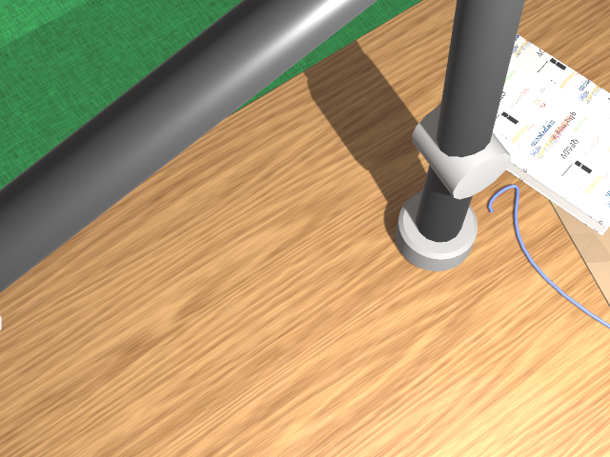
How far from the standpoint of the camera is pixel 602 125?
3.526 ft

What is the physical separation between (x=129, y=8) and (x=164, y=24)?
87 mm

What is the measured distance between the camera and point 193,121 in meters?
0.561

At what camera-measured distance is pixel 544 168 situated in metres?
1.049

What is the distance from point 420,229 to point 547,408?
202mm

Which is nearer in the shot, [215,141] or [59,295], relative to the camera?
[59,295]

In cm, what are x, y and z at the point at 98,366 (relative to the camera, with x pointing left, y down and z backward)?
(19.1, 12.7, -96.3)

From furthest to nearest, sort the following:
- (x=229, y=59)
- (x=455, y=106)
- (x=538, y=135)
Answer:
(x=538, y=135)
(x=455, y=106)
(x=229, y=59)

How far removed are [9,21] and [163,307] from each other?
1368mm

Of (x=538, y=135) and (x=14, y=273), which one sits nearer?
(x=14, y=273)

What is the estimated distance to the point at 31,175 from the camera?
22.22 inches

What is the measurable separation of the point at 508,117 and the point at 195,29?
1.216 metres

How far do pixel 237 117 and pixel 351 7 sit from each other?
0.539 metres

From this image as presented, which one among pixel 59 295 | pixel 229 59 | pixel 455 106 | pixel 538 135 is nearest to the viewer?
pixel 229 59

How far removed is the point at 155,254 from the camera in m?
1.017

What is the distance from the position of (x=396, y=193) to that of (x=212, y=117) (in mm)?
510

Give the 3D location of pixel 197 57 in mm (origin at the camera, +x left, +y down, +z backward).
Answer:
(57, -91, -556)

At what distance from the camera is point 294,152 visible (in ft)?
3.524

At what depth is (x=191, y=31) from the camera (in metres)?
2.168

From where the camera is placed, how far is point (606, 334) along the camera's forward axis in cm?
99.1

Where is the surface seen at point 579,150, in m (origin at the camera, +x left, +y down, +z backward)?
(-0.279, -0.079, -1.060)

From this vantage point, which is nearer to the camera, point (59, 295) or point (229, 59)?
point (229, 59)

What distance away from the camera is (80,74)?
2.111 meters
